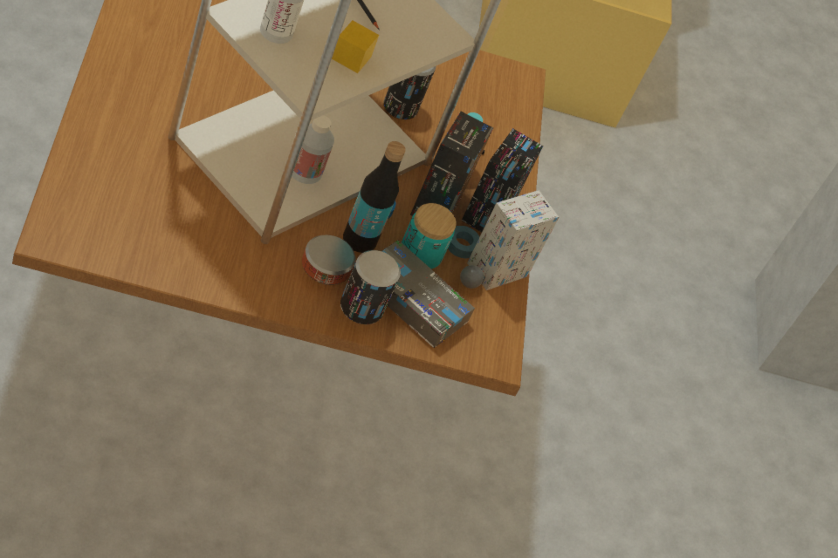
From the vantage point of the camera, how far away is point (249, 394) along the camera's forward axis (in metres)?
3.596

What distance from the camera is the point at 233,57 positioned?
3008 mm

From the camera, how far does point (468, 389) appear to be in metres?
3.776

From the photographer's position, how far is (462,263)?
112.31 inches

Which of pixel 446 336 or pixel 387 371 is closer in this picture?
pixel 446 336

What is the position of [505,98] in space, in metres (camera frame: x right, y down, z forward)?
(0.165, -0.342, 3.147)

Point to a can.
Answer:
(328, 260)

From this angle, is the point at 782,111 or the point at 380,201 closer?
the point at 380,201

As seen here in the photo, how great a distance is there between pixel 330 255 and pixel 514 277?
1.094 feet

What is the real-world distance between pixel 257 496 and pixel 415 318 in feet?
2.914

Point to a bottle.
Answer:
(374,201)

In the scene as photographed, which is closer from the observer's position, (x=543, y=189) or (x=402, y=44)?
(x=402, y=44)

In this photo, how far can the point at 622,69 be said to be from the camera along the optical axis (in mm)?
4313

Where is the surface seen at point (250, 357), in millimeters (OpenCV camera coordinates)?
(-370, 174, 3658)

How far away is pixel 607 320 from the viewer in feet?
13.220

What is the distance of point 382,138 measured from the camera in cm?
296.8

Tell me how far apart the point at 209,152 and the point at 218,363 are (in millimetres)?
895

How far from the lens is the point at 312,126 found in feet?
9.118

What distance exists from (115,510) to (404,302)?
0.950 meters
